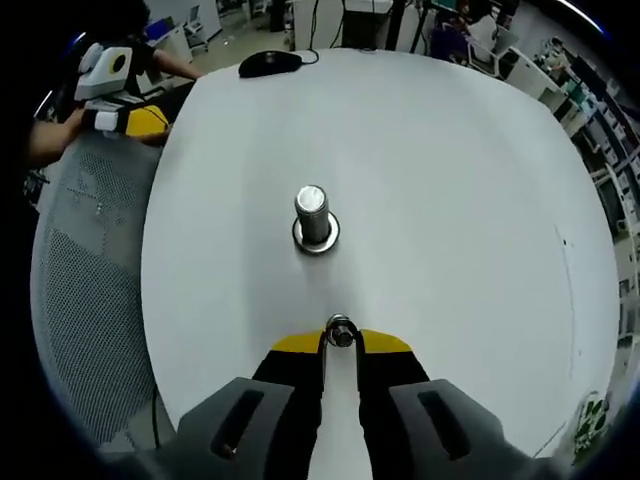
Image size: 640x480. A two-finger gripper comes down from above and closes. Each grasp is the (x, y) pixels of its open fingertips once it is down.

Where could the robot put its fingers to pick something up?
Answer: [[284, 225], [343, 219]]

